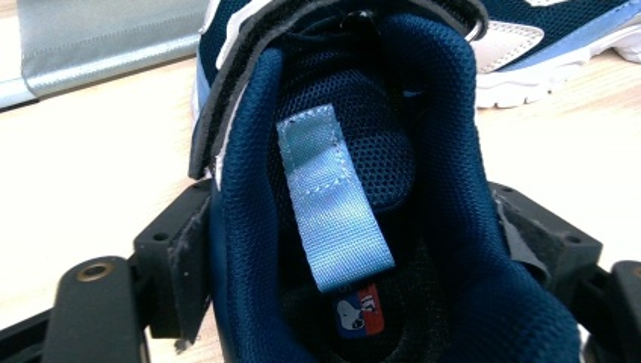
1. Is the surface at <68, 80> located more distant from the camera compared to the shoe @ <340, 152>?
yes
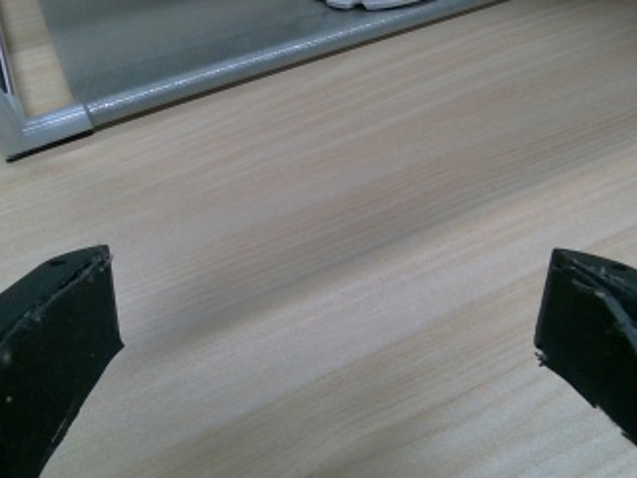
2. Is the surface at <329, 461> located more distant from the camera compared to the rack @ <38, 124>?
no
